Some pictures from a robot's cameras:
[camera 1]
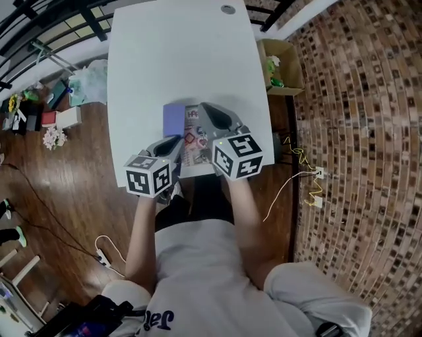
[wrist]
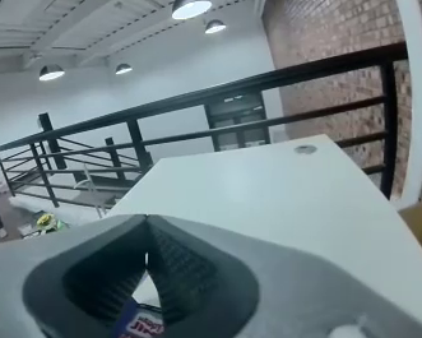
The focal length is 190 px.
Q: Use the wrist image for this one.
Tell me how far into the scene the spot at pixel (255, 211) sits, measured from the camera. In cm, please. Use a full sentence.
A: The distance from the camera to the spot at pixel (255, 211) is 41 cm.
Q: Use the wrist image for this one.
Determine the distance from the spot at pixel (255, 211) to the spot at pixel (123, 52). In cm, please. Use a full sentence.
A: The straight-line distance between the spot at pixel (255, 211) and the spot at pixel (123, 52) is 689 cm.
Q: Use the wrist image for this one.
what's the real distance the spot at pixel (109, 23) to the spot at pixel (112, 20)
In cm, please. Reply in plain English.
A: Straight-line distance, the spot at pixel (109, 23) to the spot at pixel (112, 20): 13 cm.
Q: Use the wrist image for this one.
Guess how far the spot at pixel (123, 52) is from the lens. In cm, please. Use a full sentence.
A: The depth of the spot at pixel (123, 52) is 523 cm.
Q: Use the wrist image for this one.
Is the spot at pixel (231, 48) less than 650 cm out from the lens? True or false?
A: true
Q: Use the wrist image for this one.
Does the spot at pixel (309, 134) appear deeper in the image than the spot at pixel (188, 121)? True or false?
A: false
